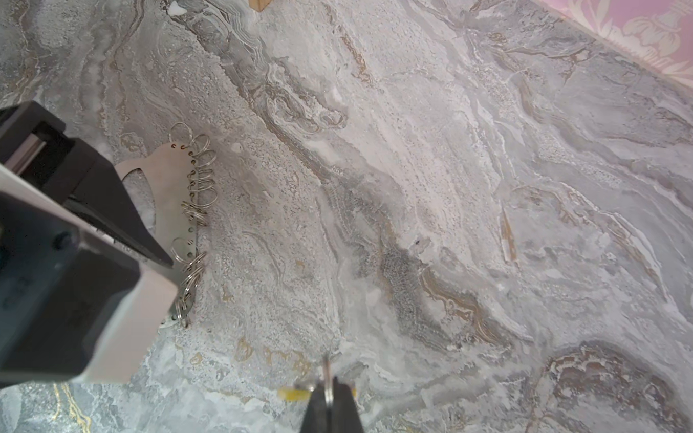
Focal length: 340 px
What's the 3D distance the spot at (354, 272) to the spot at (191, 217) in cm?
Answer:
14.5
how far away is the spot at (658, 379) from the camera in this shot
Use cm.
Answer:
30.4
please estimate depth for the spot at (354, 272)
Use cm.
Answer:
29.4
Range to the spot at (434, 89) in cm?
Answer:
37.8
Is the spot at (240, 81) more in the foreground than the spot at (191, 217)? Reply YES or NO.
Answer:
NO
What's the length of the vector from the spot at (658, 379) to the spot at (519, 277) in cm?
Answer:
13.2
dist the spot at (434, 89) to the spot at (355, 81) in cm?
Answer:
8.7
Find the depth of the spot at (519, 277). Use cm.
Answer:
31.6
